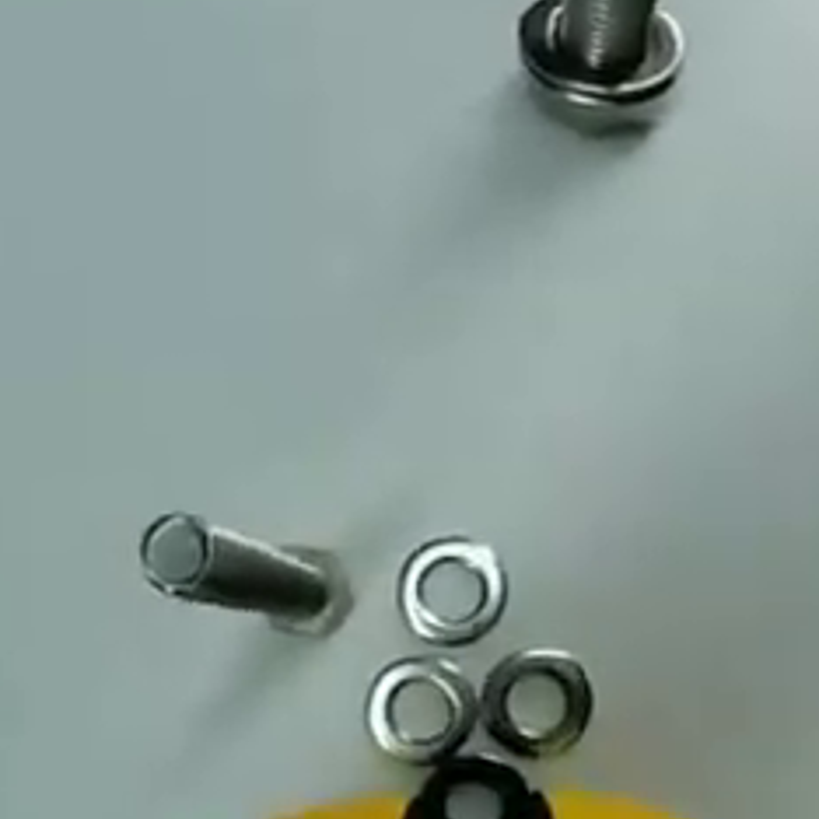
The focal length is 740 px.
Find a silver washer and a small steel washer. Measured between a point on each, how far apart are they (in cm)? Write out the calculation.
Silver washer: pixel (435, 628), depth ≈ 12.7 cm
Small steel washer: pixel (537, 663), depth ≈ 12.5 cm
Difference across the image ≈ 1.9 cm
Depth difference = 12.7 - 12.5 = 0.2 cm
Distance = √(difference across the image² + depth difference²) = √(1.9² + 0.2²) = 1.9 cm
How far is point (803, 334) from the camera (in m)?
0.137
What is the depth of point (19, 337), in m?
0.144
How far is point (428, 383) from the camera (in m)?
0.138
